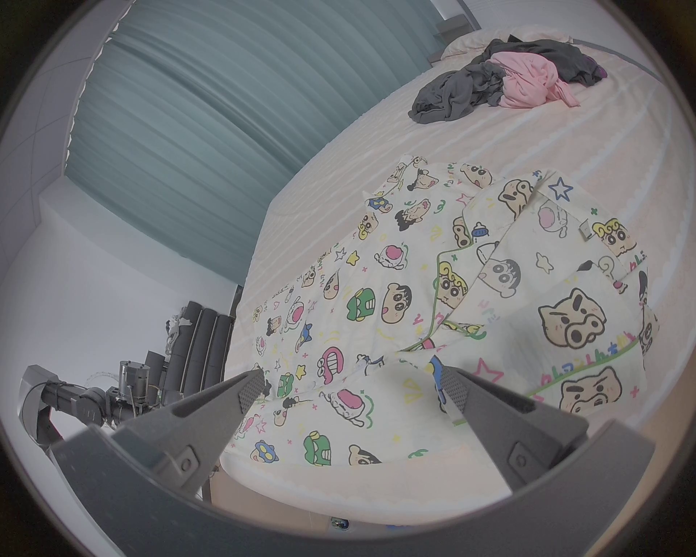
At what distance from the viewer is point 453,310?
0.557 feet

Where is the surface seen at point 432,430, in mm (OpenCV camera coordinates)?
(69, 123, 118)

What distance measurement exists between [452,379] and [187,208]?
2.195m

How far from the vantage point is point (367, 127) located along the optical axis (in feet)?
2.240

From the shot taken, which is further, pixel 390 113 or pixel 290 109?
pixel 290 109

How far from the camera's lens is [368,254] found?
29.2 centimetres

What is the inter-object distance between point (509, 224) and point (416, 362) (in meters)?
0.172

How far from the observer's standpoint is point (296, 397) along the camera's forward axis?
230 millimetres

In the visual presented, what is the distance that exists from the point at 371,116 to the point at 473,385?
1.101 metres

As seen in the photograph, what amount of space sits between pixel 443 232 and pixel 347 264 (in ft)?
0.518

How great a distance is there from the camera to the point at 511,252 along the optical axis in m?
0.150

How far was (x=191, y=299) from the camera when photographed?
5.369ft

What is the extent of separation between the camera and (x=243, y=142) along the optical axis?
3.703ft

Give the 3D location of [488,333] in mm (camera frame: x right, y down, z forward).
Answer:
(104, 40, 115)

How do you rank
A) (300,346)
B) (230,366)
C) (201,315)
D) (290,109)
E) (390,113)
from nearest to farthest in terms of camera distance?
(300,346), (230,366), (390,113), (290,109), (201,315)

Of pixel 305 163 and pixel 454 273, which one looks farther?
pixel 305 163

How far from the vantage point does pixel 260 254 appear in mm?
757

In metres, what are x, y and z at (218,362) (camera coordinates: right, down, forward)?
(-1.254, 0.810, 1.504)

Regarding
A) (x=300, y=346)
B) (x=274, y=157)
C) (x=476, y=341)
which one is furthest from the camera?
(x=274, y=157)

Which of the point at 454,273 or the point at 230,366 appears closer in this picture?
the point at 454,273

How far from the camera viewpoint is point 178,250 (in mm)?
1658

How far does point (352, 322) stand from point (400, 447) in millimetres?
158

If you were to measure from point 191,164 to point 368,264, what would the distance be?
6.048 ft
